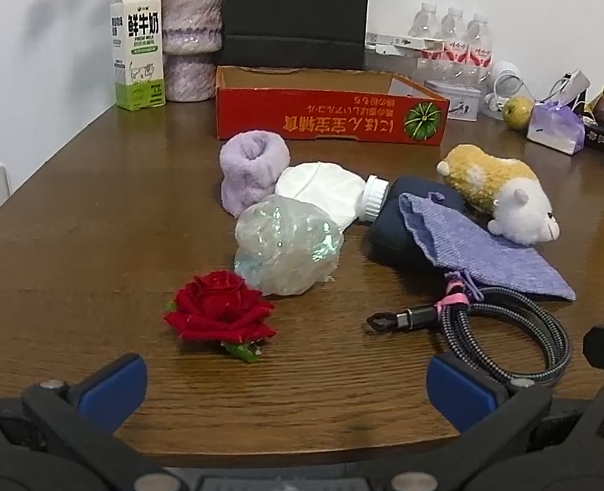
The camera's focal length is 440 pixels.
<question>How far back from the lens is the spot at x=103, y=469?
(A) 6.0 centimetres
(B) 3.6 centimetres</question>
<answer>A</answer>
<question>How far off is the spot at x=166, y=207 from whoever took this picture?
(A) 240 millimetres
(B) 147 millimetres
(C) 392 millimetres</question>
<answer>C</answer>
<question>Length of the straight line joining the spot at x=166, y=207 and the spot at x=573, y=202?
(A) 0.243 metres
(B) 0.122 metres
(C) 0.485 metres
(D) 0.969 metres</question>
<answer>C</answer>
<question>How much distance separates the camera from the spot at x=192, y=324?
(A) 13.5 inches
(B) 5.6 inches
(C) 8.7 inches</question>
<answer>C</answer>
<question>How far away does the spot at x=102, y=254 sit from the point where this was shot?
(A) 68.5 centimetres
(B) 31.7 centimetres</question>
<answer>B</answer>
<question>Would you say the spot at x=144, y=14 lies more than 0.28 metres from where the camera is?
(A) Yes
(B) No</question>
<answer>A</answer>
